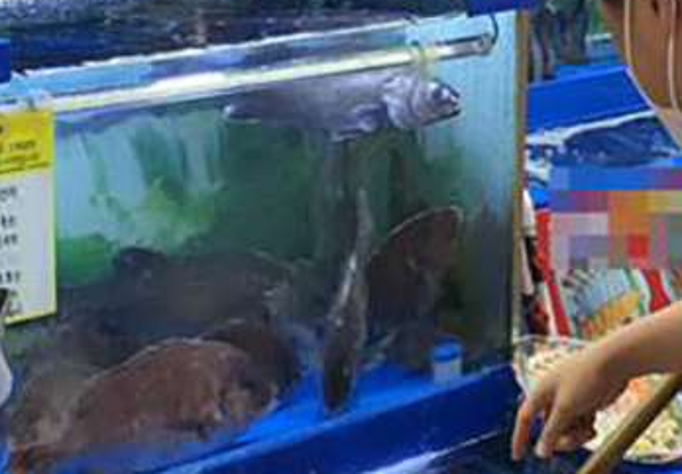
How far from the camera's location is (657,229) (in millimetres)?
2541

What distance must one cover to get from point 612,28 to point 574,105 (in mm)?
2148

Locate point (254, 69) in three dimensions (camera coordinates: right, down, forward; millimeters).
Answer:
(-130, -251, 2219)

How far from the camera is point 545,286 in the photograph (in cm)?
293

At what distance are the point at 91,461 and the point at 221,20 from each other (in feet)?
2.47

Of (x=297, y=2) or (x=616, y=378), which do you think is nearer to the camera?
(x=616, y=378)

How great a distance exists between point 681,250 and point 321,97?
712mm

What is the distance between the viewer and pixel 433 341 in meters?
2.62

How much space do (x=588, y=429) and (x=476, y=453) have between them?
44 cm

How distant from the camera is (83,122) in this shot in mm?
2053

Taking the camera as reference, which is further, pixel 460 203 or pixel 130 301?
pixel 460 203

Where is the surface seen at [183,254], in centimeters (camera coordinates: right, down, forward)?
(-24, 3, 227)

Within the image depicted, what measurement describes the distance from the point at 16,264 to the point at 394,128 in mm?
747

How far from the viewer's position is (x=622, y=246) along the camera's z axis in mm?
2534

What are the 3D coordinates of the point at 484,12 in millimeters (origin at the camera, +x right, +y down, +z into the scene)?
(244, -383, 2559)

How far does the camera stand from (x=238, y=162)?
2312mm

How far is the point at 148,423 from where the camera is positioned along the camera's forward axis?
220 centimetres

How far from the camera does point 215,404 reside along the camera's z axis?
2.28 metres

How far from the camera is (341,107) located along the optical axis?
93.3 inches

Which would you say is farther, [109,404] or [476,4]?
[476,4]

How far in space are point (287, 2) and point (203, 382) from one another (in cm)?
72
